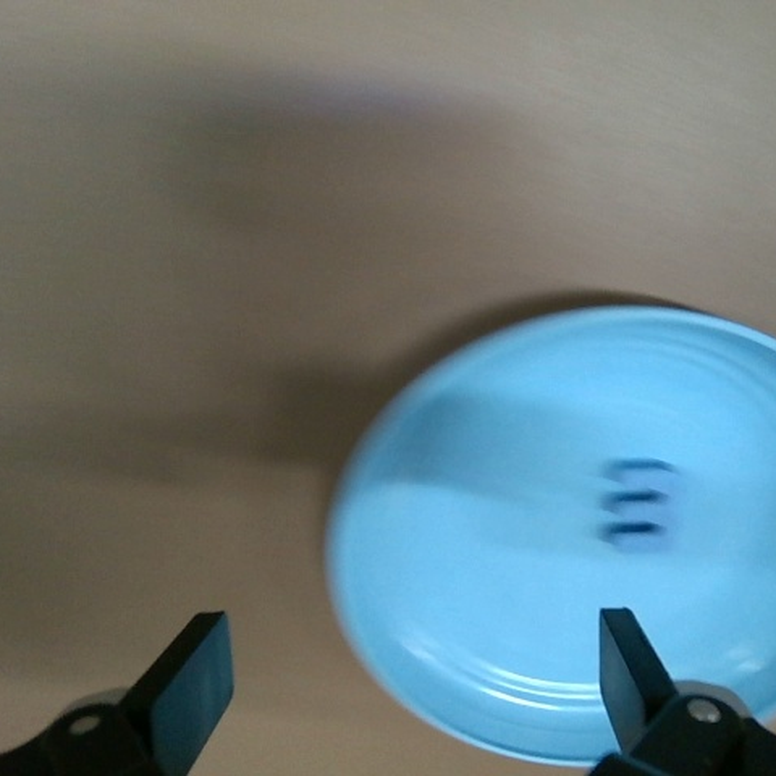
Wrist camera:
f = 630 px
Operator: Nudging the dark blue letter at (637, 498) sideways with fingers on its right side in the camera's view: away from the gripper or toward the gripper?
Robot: toward the gripper
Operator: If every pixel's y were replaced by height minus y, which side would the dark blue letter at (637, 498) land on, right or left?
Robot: right
